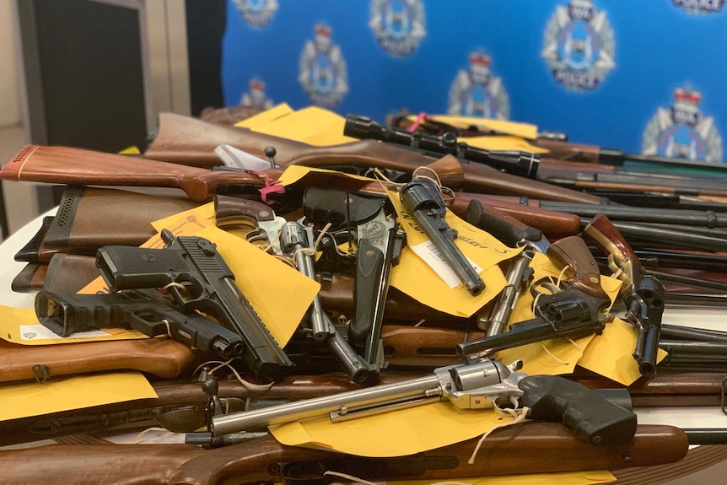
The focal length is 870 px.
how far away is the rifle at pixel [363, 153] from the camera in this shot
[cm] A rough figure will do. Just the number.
130
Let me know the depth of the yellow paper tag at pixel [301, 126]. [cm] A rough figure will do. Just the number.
153
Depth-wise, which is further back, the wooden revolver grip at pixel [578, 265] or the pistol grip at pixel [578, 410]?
wooden revolver grip
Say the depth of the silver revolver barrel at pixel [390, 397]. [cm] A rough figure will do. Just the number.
87
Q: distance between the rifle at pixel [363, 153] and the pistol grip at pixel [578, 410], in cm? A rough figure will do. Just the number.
58
